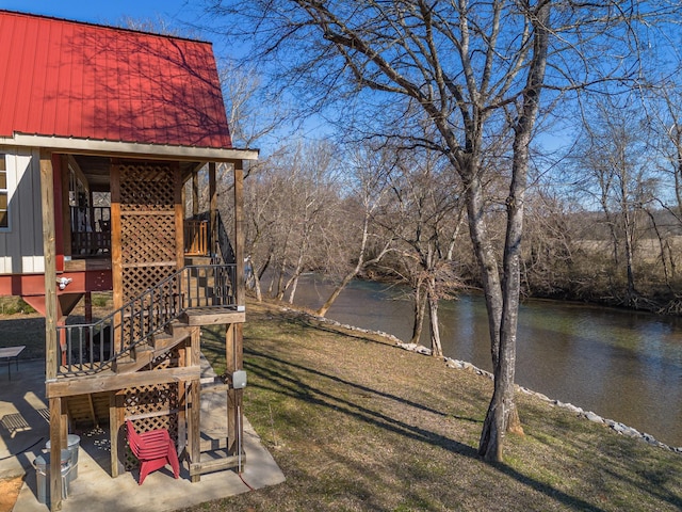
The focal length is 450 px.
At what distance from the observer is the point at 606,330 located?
20500 millimetres

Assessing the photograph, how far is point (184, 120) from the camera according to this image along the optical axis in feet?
23.1

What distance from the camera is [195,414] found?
6.21 metres

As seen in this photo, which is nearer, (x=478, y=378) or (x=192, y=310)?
(x=192, y=310)

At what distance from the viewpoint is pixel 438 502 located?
18.5 feet

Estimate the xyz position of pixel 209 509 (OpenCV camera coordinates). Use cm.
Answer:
(-158, 303, 533)

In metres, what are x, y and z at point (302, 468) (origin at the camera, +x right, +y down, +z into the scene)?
(-0.56, 3.06, 6.40)

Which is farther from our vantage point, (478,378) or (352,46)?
(478,378)

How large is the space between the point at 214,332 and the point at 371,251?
30.1 feet

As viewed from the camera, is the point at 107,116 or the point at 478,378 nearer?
the point at 107,116

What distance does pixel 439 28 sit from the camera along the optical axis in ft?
26.0

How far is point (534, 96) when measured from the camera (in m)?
6.89

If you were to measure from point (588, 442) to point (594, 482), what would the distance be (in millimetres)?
1997

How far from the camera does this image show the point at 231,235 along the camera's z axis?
24.9 meters

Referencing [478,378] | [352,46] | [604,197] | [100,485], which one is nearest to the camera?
[100,485]

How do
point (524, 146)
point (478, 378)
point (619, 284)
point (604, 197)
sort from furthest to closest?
point (619, 284), point (604, 197), point (478, 378), point (524, 146)

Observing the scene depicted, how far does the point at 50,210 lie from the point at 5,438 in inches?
172

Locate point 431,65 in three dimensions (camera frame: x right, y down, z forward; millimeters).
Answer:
(1699, -3589, 8398)

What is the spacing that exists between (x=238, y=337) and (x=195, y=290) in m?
1.16

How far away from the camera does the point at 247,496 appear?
18.5 feet

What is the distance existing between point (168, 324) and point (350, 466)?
10.8ft

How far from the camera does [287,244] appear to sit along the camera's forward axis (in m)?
22.8

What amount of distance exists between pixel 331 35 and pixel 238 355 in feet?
19.3
